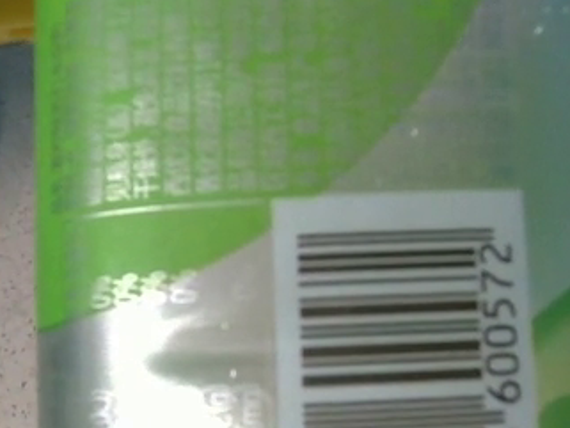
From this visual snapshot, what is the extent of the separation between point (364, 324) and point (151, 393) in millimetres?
17

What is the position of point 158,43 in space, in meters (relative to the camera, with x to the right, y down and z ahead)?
(-0.010, -0.013, 0.058)

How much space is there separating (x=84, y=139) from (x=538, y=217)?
1.41 inches

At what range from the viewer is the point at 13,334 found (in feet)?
1.307

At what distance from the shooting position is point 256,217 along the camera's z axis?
0.053 metres

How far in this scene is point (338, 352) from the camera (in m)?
0.050

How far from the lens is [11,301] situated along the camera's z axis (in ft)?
1.364

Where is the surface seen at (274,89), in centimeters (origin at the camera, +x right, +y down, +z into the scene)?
(-0.1, -1.0, 5.6)

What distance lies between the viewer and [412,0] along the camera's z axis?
0.183ft

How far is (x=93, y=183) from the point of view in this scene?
56mm

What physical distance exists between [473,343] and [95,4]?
0.040 metres

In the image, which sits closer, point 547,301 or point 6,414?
point 547,301

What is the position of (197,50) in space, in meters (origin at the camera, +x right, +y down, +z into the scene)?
(-0.007, -0.013, 0.057)

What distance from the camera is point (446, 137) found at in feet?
0.175

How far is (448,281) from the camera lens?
51mm

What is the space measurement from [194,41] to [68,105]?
0.037 ft

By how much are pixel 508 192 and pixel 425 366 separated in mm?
15

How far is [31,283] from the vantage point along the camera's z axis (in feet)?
1.377

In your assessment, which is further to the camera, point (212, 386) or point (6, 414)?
point (6, 414)
